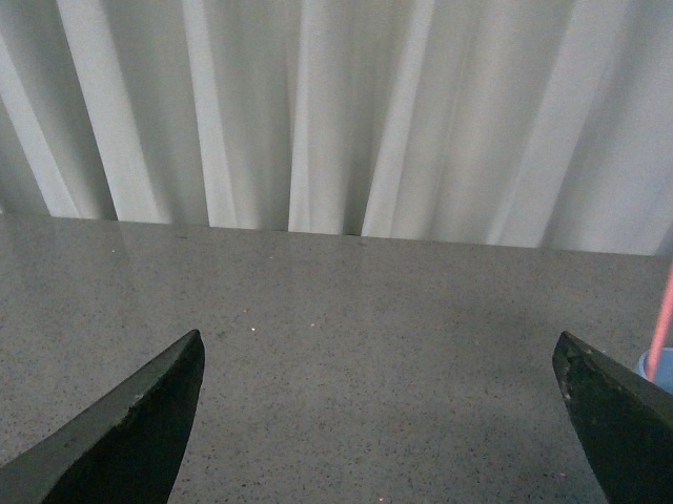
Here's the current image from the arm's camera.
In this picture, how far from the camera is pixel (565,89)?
52.8 centimetres
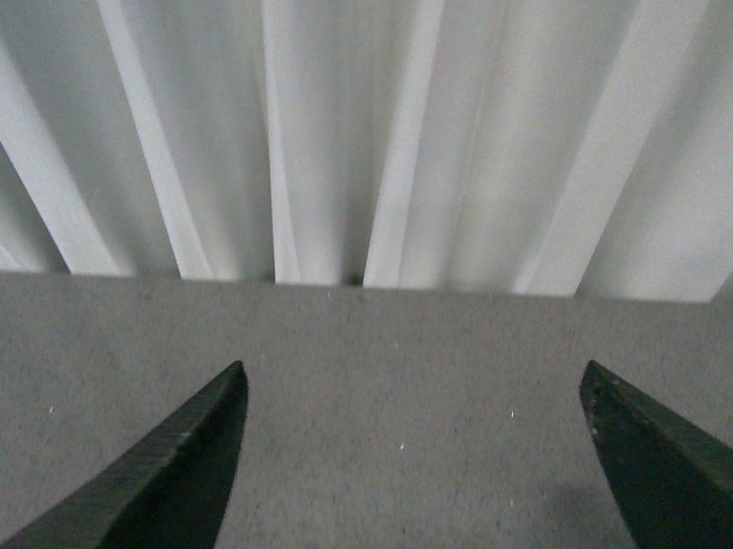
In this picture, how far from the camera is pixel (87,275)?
63.1 centimetres
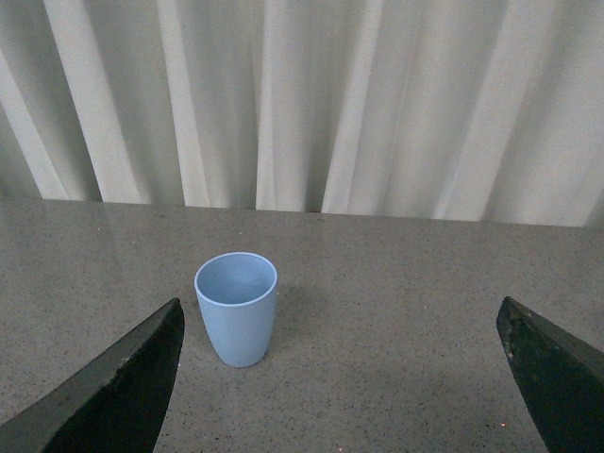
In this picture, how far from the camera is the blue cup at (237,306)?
33.0 centimetres
